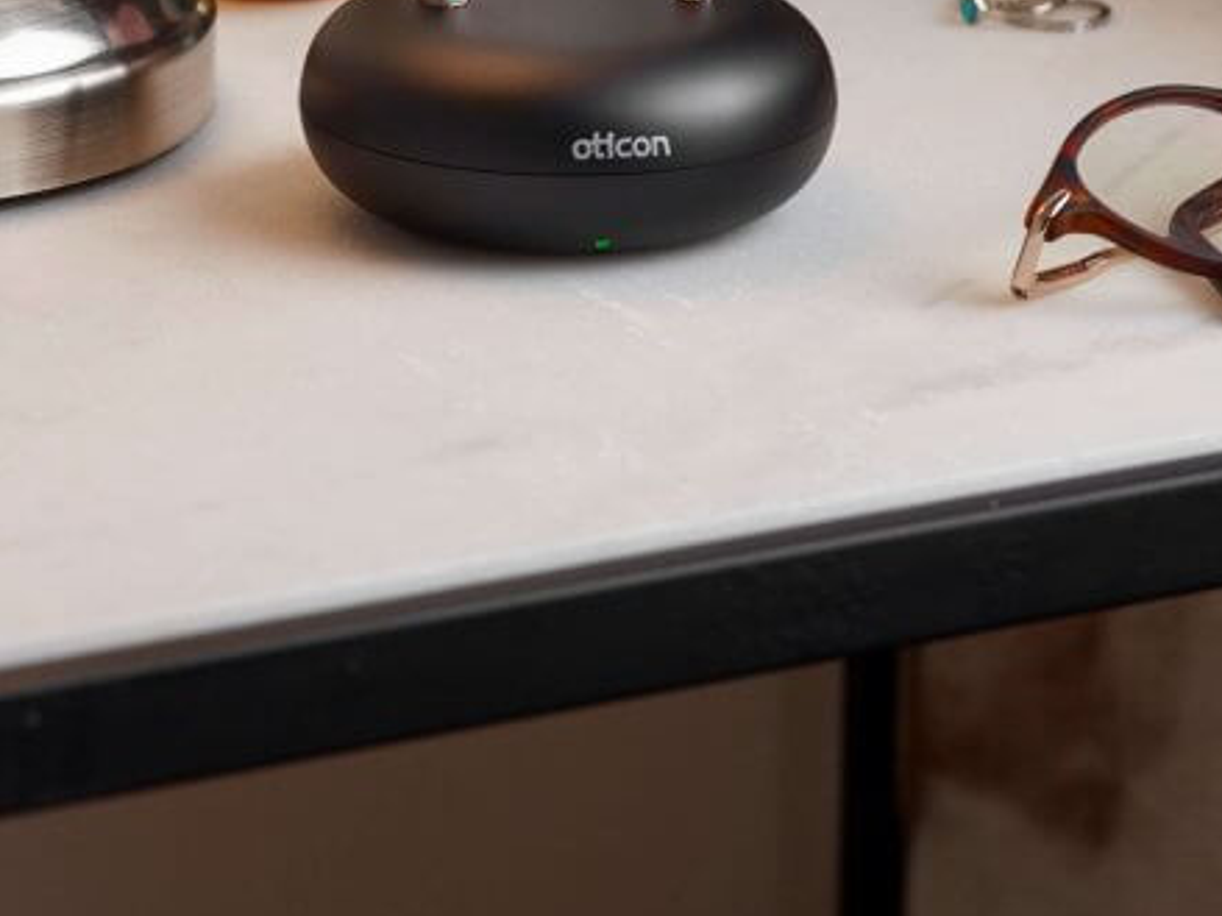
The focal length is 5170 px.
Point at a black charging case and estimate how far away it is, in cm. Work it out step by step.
Location: (569, 112)
Opposite edges: (302, 112), (830, 107)
Apparent size = sqrt((830 - 302)^2 + (112 - 107)^2) = 528 px
Actual size ≈ 12.5 cm
Depth = focal length * actual size / apparent size = 5170 * 12.5 / 528 = 122.4 cm
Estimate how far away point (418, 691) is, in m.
1.06
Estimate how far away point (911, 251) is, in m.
1.24
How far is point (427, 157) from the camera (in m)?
1.21
